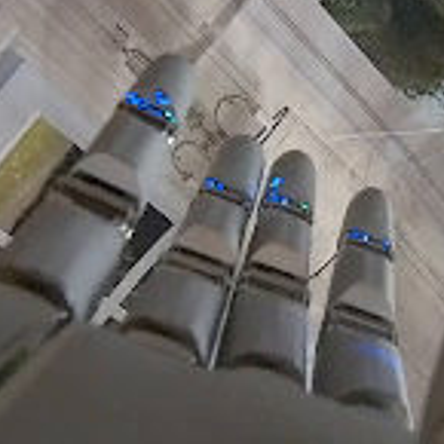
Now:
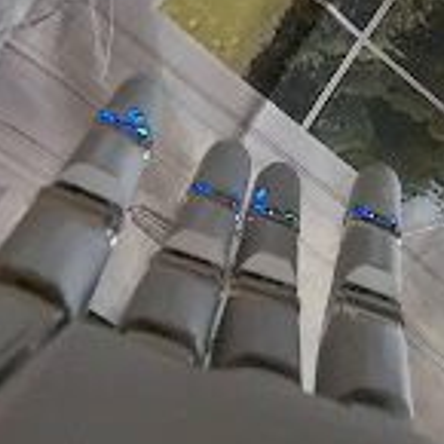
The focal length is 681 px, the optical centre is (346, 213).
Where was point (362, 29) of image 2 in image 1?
out of view
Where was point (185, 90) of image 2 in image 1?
out of view
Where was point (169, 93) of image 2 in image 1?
out of view
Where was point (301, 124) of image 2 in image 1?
out of view
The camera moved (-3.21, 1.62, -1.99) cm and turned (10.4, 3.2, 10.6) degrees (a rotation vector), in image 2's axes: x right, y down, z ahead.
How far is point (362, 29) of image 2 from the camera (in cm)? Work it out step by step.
Same point in image 1: out of view, so can't triangulate
Depth: about 49.4 cm
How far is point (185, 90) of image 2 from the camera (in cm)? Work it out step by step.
Same point in image 1: out of view, so can't triangulate
Depth: about 46.7 cm
